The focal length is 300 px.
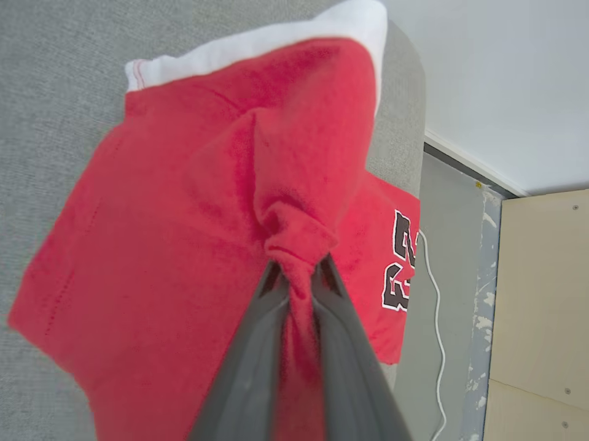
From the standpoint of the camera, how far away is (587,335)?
77.0 cm

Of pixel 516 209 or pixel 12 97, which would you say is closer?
pixel 12 97

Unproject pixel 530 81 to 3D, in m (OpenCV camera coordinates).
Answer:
(0.423, -0.251, 0.522)

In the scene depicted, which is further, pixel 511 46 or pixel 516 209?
pixel 516 209

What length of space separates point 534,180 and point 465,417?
30.29 inches

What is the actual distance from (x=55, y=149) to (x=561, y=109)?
2.604 ft

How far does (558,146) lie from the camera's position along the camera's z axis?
2.225 feet

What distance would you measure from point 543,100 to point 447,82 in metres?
0.193

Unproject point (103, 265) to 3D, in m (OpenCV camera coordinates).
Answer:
(-0.104, 0.025, 0.167)

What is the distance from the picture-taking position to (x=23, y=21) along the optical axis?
18.2cm

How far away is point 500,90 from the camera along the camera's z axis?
56.0cm

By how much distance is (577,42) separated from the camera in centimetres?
43.5

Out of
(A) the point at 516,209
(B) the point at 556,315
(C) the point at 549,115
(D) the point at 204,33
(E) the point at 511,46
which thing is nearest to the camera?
(D) the point at 204,33

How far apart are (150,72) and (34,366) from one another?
0.192 meters

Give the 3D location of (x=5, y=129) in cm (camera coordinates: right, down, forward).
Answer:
(-16.1, -5.1, 17.2)

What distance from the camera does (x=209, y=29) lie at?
9.49 inches

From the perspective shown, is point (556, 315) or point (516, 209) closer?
point (556, 315)

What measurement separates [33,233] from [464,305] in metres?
1.028

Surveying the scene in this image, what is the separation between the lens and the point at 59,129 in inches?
7.27

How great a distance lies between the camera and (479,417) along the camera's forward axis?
0.871 meters

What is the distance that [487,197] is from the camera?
1.008 metres

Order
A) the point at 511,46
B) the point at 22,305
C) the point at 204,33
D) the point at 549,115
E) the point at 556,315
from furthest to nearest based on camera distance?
the point at 556,315 → the point at 549,115 → the point at 511,46 → the point at 204,33 → the point at 22,305

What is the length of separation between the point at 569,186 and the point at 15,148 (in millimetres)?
1205
